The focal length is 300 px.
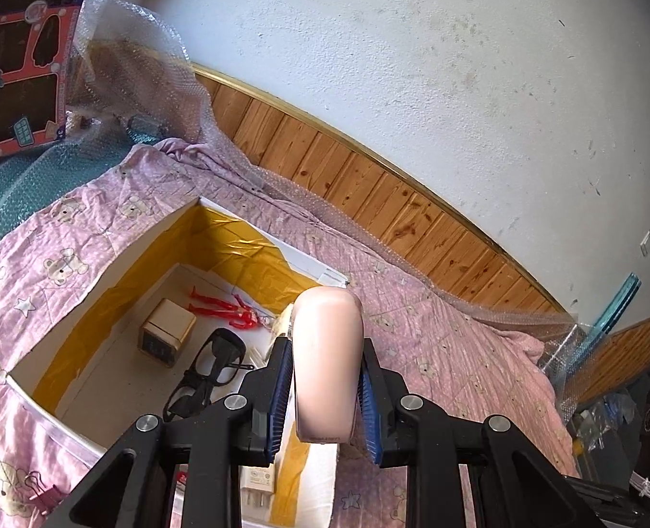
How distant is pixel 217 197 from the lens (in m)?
0.61

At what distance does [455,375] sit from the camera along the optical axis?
567 mm

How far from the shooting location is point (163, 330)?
0.26 meters

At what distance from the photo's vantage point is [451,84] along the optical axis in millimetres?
561

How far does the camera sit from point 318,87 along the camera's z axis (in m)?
0.60

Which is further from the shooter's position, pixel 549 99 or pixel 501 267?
pixel 501 267

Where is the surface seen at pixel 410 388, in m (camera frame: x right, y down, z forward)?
(0.148, 0.214, 0.462)

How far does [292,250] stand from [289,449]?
23.6cm

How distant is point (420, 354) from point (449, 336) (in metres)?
0.18

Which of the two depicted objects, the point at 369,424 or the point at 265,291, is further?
the point at 265,291

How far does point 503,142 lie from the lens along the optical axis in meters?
0.61

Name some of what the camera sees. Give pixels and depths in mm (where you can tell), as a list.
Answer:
- wood-panelled wall (371,194): 720 mm
- gold cube (167,331): 266 mm
- white charger (258,477): 221 mm
- red toy package (11,65)
- pink bear-print quilt (443,353): 612 mm
- pink binder clip (47,497)

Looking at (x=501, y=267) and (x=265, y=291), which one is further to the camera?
(x=501, y=267)

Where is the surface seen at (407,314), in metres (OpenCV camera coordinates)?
(0.192, 0.116, 0.661)

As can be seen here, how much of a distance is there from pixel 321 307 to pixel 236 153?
64.0 centimetres

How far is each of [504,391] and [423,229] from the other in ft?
1.62

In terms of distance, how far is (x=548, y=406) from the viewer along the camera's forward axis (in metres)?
0.66

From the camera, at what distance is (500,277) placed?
0.81 metres
